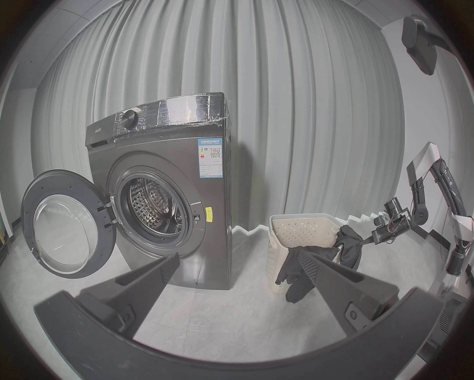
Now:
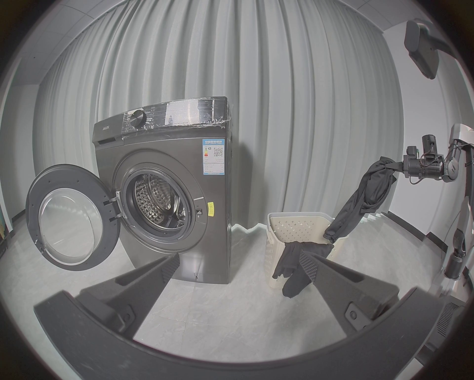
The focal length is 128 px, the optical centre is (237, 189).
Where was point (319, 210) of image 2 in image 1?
[321, 211]
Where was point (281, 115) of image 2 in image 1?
[281, 114]
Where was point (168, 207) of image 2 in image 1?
[166, 210]
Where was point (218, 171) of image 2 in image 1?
[216, 173]
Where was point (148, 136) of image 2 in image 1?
[141, 137]
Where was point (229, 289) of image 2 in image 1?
[231, 295]
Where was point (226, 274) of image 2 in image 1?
[227, 280]
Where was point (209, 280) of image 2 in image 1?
[210, 286]
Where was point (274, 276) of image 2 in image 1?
[277, 282]
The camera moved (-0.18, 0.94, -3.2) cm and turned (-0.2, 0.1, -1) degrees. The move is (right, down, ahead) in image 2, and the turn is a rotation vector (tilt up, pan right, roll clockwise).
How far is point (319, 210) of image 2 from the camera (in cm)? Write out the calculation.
Match in image 1: (321, 211)
Lens distortion: too large to triangulate
Depth ~ 112.5 cm
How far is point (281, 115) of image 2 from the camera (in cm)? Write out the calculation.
Match in image 1: (281, 114)
Lens distortion: too large to triangulate
Depth ~ 84.2 cm
